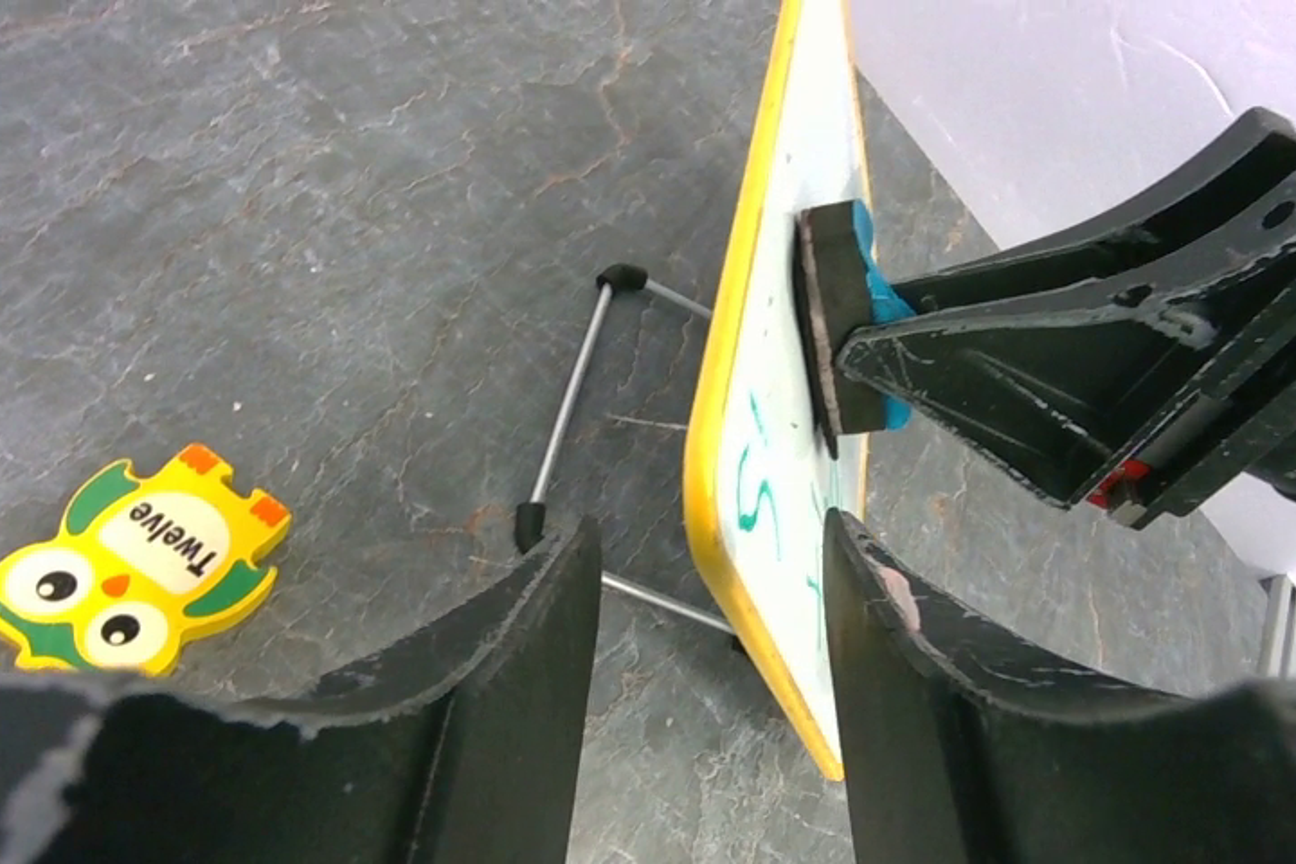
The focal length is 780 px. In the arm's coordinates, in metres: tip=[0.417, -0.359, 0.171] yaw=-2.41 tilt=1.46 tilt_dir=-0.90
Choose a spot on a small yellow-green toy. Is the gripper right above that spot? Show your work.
Small yellow-green toy: at (143, 580)
Going straight down, the gripper lands at: (709, 531)
Error right in the image ≈ -0.102 m
Error up in the image ≈ 0.015 m, ignoring height (the point only appears below the landing spot because of the viewpoint)
Image right, in the arm's axes = (cos(yaw), sin(yaw)) = (cos(-2.41), sin(-2.41)) = (-0.744, -0.668)
Image up, in the arm's axes = (-sin(yaw), cos(yaw)) = (0.668, -0.744)
Move = error right × image right + error up × image up = -0.102 × (-0.744, -0.668) + 0.015 × (0.668, -0.744) = (0.086, 0.057) m
Goal = tip + move = (0.417, -0.359) + (0.086, 0.057) = (0.503, -0.302) m
Distance to move = √(0.086² + 0.057²) = 0.103 m
Lined up (within 0.02 m)? 0.103 ≥ 0.02, so no
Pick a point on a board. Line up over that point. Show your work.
Board: at (762, 477)
Going straight down, the gripper lands at: (709, 531)
Error right in the image ≈ 0.021 m
Error up in the image ≈ 0.024 m
Image right, in the arm's axes = (cos(yaw), sin(yaw)) = (cos(-2.41), sin(-2.41)) = (-0.744, -0.668)
Image up, in the arm's axes = (-sin(yaw), cos(yaw)) = (0.668, -0.744)
Move = error right × image right + error up × image up = 0.021 × (-0.744, -0.668) + 0.024 × (0.668, -0.744) = (0.000, -0.032) m
Goal = tip + move = (0.417, -0.359) + (0.000, -0.032) = (0.417, -0.391) m
Distance to move = √(0.000² + (-0.032)²) = 0.032 m
Lined up before the move (within 0.02 m)? 0.032 ≥ 0.02, so no
